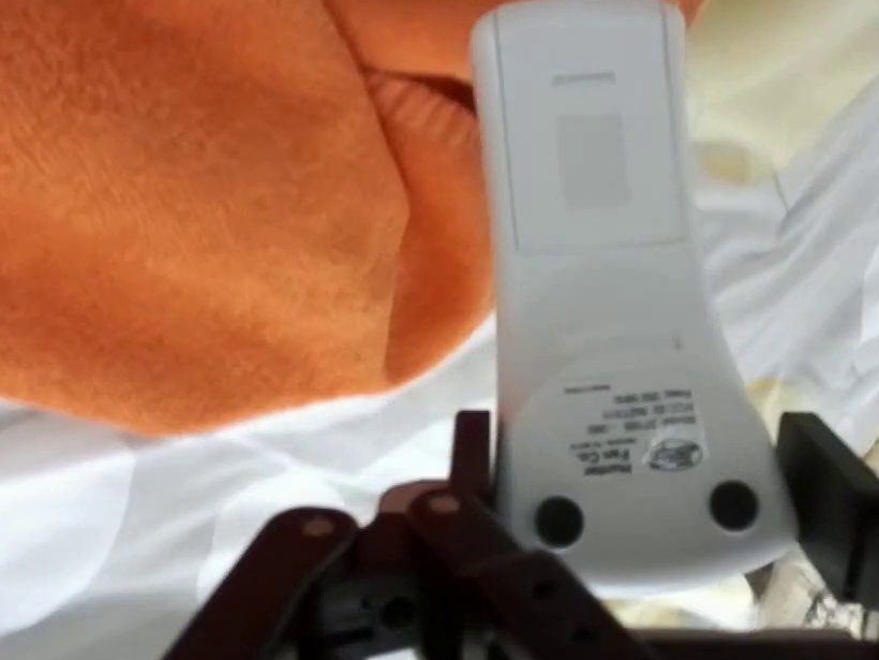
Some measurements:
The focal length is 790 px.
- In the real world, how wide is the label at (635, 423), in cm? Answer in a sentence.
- Width-wise, the label at (635, 423) comes in at 1.6 cm.
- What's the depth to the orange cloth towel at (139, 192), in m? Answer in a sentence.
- The camera is separated from the orange cloth towel at (139, 192) by 0.215 m.
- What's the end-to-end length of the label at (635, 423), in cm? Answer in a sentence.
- The estimated length of the label at (635, 423) is 2.4 cm.
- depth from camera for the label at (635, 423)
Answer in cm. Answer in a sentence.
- From the lens, the label at (635, 423) is about 14.7 cm away.
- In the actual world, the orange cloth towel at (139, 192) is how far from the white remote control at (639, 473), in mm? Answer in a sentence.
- The direct distance between the orange cloth towel at (139, 192) and the white remote control at (639, 473) works out to 157 mm.
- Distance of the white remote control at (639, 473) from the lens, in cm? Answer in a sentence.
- Along the camera's viewing axis, the white remote control at (639, 473) is 14.4 cm out.
